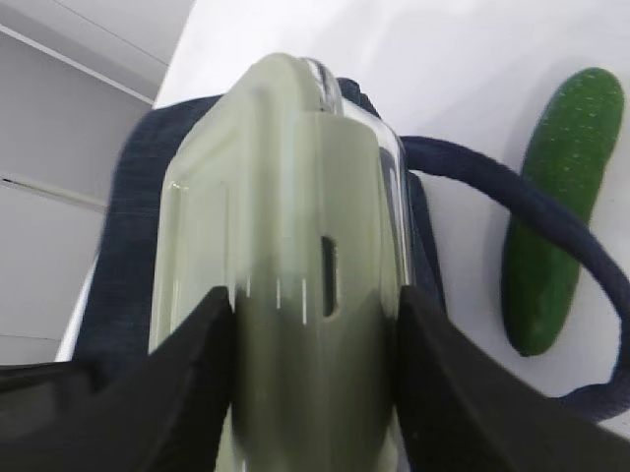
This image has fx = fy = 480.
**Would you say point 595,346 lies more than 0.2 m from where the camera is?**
yes

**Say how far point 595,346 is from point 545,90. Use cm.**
17.2 cm

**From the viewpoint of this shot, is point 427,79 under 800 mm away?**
yes

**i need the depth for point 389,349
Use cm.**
10.9 cm

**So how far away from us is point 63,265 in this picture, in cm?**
124.5 cm

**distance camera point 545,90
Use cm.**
33.8 cm

